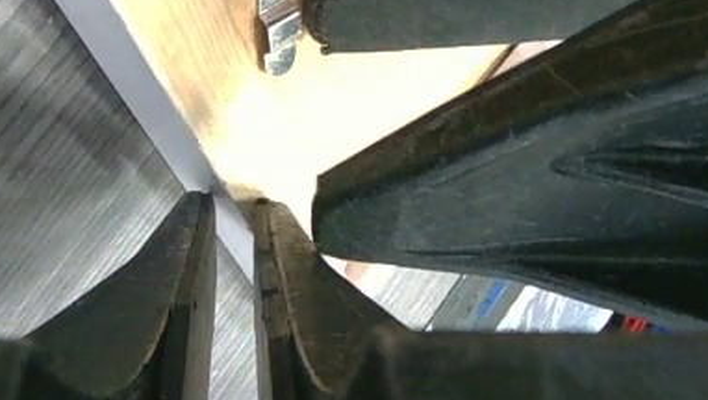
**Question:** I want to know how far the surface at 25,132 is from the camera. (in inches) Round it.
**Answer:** I'd say 5 in.

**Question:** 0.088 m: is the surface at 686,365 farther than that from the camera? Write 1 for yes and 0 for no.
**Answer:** 0

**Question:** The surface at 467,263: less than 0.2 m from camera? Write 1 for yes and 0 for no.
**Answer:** 1

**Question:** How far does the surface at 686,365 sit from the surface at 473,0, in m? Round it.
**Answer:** Straight line: 0.11 m.

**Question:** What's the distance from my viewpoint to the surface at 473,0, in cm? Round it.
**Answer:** It's roughly 14 cm from the lens.

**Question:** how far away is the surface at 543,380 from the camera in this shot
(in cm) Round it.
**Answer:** It's about 4 cm away.

